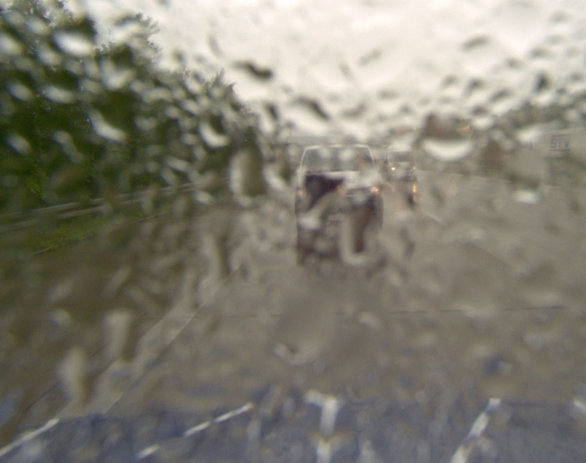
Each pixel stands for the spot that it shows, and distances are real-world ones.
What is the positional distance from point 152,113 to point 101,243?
1384 centimetres

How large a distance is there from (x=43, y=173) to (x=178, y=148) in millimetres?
12775

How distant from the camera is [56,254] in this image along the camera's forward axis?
938 centimetres

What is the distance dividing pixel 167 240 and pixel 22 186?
10.9 m

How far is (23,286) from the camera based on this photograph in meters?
7.23

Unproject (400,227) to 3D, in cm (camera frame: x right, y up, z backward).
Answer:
(257, 13, -1098)

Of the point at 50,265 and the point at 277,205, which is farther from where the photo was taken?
the point at 277,205

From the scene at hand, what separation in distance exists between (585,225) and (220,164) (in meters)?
33.2

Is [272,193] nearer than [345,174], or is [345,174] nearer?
[345,174]

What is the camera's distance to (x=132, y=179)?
2231 centimetres

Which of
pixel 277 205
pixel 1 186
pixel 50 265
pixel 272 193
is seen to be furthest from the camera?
pixel 272 193

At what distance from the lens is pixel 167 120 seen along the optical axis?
2732cm

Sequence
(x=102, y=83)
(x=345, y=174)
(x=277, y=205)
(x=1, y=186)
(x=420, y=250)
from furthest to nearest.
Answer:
(x=102, y=83), (x=277, y=205), (x=1, y=186), (x=345, y=174), (x=420, y=250)

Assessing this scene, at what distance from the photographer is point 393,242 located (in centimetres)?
916

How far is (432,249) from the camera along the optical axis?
815 cm

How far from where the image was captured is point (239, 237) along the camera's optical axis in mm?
10570

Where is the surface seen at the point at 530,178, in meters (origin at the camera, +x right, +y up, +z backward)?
(13.46, 2.98, -25.12)

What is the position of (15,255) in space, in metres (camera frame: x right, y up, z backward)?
(-4.97, -0.35, -9.22)

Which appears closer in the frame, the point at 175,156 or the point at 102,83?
the point at 102,83

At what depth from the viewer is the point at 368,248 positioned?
334 inches

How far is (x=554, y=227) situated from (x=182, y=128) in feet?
78.2

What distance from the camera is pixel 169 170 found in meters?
28.4

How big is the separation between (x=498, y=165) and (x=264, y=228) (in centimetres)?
2707
